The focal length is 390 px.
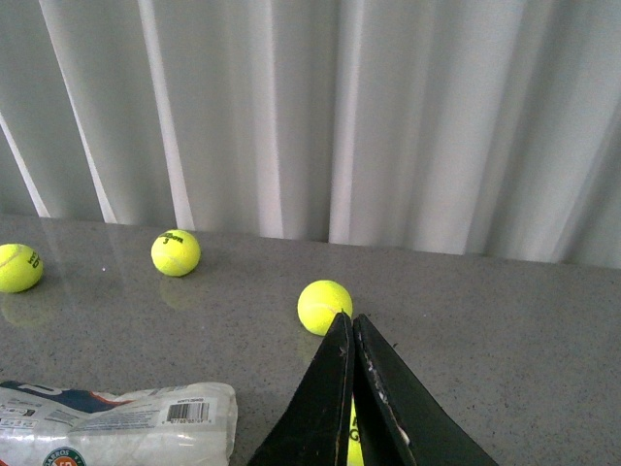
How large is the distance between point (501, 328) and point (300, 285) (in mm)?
279

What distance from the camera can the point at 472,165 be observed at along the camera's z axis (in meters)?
0.582

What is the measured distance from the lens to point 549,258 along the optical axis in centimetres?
64.9

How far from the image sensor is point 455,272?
2.026 ft

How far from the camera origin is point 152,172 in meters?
0.692

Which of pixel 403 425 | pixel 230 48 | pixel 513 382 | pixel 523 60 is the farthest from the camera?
pixel 230 48

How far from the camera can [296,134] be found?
594mm

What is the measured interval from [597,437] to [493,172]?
37.9 centimetres

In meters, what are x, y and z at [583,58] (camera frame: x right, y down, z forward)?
(0.359, -0.236, 0.504)

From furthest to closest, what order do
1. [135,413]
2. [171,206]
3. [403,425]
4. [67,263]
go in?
[171,206]
[67,263]
[135,413]
[403,425]

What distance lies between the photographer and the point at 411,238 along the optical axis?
0.686 metres

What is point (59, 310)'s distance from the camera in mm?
516

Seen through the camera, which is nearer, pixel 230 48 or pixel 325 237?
pixel 230 48

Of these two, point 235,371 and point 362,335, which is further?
point 235,371

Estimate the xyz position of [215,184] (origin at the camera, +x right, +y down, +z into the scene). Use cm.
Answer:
(-16.7, -9.3, 68.0)

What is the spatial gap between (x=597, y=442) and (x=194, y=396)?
15.06 inches

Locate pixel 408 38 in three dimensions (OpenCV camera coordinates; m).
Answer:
(0.130, -0.268, 0.515)

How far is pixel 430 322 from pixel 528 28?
40.3cm

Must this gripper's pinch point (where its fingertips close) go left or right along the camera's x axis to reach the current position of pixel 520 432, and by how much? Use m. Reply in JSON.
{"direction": "right", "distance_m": 0.198}

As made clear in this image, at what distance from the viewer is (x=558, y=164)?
0.575 meters

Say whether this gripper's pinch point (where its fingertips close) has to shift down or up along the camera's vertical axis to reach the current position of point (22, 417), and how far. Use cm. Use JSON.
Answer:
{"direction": "down", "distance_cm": 11.6}

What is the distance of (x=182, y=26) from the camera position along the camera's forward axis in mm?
529

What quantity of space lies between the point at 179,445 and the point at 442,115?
0.524 meters

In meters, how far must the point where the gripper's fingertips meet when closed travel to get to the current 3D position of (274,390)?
0.344

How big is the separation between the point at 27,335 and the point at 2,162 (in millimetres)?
389

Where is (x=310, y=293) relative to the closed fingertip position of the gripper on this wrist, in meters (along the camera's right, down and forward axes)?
(-0.008, 0.045, 0.368)

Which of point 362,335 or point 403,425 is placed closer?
point 403,425
